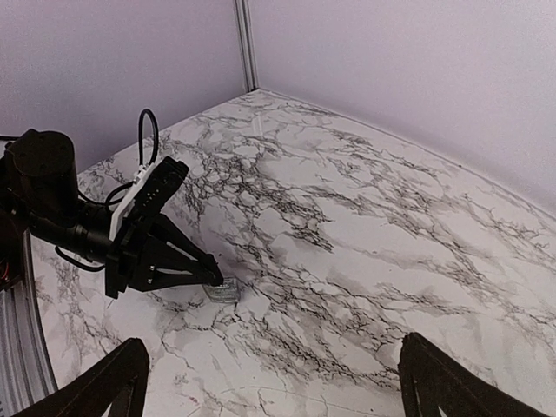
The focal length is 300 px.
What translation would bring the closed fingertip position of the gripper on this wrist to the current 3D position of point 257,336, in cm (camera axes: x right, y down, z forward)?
(-1.5, 8.7, 20.5)

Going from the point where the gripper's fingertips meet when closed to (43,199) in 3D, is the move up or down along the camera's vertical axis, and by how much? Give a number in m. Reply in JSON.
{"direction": "up", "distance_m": 0.057}

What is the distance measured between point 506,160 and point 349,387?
473 mm

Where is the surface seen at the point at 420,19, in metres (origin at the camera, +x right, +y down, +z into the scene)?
(0.273, -0.338, 0.425)

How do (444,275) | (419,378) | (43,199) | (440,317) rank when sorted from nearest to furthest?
(419,378), (43,199), (440,317), (444,275)

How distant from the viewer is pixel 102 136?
66.8cm

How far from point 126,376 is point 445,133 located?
2.011 ft

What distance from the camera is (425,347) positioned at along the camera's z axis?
0.080 m

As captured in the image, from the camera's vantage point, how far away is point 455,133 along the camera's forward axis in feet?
1.612

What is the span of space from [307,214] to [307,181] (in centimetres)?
7.9

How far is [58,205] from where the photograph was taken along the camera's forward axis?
0.221 meters

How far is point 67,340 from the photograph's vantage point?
299 mm

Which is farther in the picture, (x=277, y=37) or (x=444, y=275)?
(x=277, y=37)

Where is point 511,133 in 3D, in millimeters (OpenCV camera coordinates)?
(420, -127, 396)

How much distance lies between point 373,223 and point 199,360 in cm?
28.7

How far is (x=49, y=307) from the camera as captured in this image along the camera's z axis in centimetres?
33.5

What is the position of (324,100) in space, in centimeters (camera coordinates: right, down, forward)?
(13.7, -26.8, 72.3)

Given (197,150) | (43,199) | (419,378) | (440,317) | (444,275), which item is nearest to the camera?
(419,378)

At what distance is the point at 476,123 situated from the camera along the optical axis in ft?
1.462

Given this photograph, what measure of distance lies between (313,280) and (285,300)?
4.2cm

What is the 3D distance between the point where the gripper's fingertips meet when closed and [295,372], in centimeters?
20.6

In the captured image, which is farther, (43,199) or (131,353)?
(43,199)

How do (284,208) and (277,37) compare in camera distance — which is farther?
(277,37)

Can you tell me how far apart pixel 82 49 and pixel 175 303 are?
0.607 metres

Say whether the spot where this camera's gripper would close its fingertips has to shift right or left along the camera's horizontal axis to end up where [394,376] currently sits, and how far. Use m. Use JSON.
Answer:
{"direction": "right", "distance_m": 0.121}

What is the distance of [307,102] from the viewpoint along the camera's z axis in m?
0.759

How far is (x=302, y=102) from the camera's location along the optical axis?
75.0 centimetres
